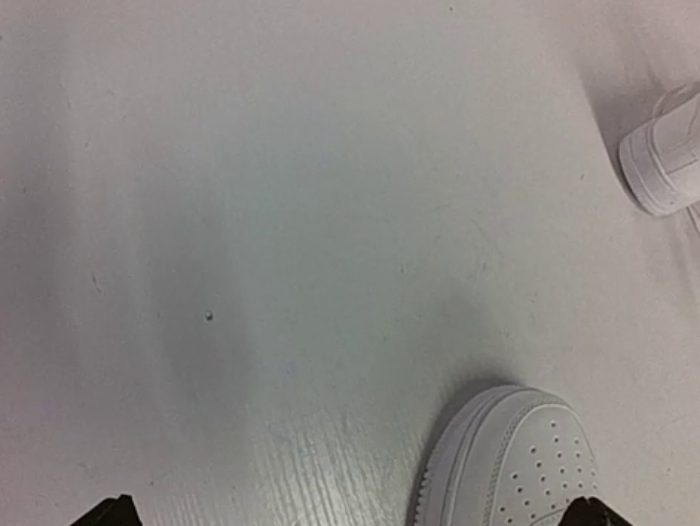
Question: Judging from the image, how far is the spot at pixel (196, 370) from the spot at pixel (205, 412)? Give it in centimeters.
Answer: about 2.1 cm

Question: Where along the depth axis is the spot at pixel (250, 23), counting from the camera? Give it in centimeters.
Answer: about 29.5 cm

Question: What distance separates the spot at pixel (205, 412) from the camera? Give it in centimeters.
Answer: about 23.6 cm

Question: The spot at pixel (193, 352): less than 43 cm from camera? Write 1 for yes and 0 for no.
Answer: 1

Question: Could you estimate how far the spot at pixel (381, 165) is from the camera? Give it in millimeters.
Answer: about 297 mm

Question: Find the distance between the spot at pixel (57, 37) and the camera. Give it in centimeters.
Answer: about 25.4 cm

